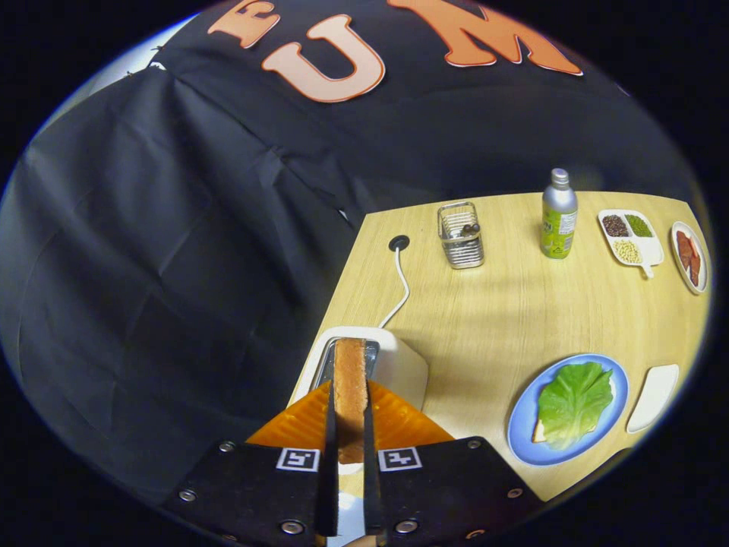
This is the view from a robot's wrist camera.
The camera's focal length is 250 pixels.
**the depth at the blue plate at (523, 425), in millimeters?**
226 millimeters

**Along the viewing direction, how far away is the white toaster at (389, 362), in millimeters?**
248 millimeters

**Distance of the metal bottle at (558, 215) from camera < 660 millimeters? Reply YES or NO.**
YES

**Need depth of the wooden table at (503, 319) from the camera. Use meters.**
0.364 meters

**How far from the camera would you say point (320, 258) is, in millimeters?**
933 millimeters

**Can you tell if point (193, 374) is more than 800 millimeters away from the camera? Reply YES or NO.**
NO

